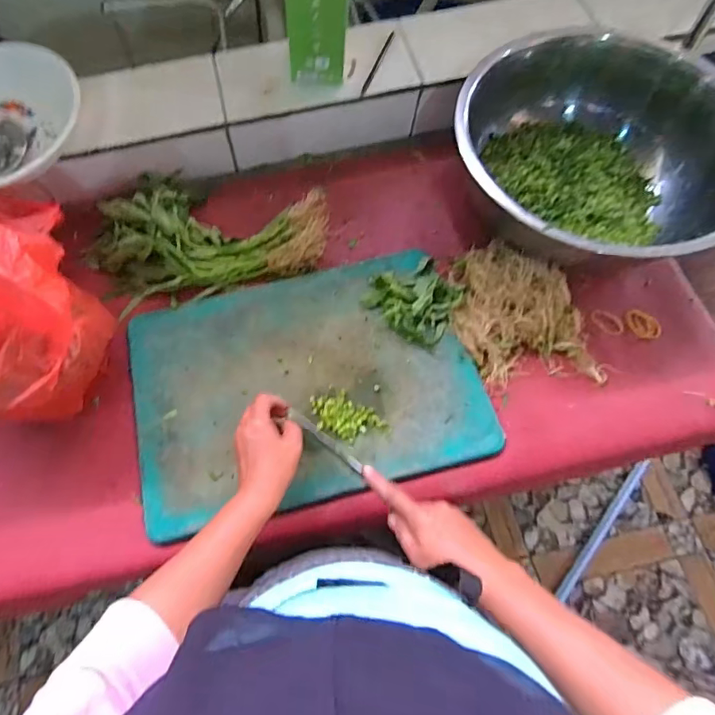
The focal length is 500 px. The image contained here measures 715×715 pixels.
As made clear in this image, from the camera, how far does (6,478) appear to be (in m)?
0.595

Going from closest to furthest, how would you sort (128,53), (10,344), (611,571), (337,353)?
1. (10,344)
2. (337,353)
3. (611,571)
4. (128,53)

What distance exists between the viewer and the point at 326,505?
0.629 metres

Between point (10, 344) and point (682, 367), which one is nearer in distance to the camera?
point (10, 344)

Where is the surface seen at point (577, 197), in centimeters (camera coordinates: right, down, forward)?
(29.4, -22.3, 69.1)

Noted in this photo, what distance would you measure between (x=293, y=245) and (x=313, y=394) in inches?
8.22

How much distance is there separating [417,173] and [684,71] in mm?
355

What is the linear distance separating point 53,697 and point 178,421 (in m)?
0.337

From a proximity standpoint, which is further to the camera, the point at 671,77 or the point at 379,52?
the point at 379,52

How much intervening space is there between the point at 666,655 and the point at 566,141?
46.14 inches

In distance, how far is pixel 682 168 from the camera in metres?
0.698

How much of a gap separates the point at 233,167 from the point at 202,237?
0.148 m

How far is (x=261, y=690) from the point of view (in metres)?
0.247

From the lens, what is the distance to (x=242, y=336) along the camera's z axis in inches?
26.63

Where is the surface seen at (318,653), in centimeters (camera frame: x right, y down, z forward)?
(-2.2, 14.6, 27.2)

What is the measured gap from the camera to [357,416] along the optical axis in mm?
645

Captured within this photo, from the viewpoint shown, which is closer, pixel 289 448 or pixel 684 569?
pixel 289 448

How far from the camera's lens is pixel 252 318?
2.240 feet

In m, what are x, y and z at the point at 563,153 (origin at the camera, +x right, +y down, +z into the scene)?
(0.293, -0.300, 0.723)

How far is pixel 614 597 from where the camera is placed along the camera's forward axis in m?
1.320

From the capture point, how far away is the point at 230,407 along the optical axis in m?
0.642

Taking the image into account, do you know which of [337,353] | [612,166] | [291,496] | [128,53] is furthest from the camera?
[128,53]

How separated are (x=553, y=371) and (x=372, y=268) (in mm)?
274
